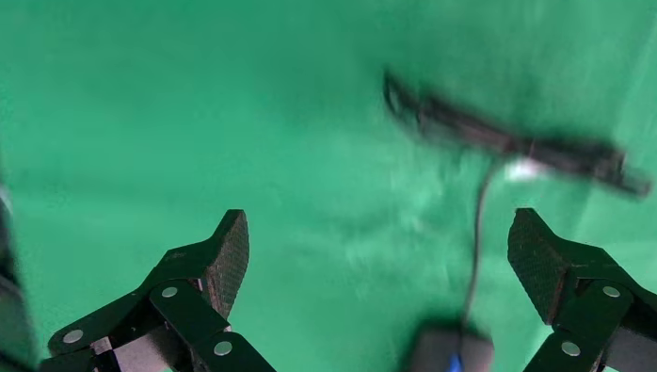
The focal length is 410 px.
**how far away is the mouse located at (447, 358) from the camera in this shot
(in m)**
~0.260 meters

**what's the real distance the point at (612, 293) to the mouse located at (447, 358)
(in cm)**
~18.9 centimeters

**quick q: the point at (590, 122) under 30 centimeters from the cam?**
yes

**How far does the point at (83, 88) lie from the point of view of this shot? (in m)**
~0.199 meters

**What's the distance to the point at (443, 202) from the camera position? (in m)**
~0.224 meters

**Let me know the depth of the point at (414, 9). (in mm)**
~195 millimeters

